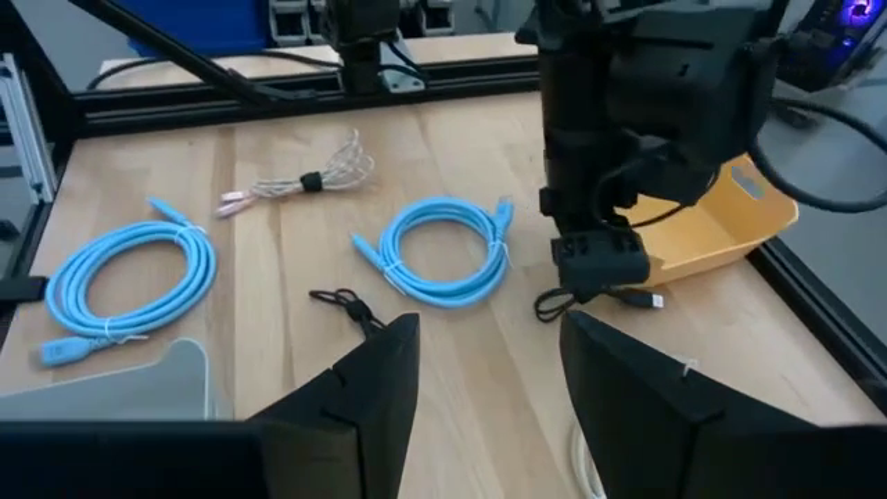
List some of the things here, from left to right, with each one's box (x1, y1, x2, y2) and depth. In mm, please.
- coiled blue cable: [42, 198, 216, 367], 394 mm
- white cable bundle: [216, 130, 374, 218], 536 mm
- short black cable: [309, 288, 385, 340], 407 mm
- coiled blue cable: [352, 197, 514, 309], 430 mm
- yellow plastic bin: [625, 155, 798, 286], 471 mm

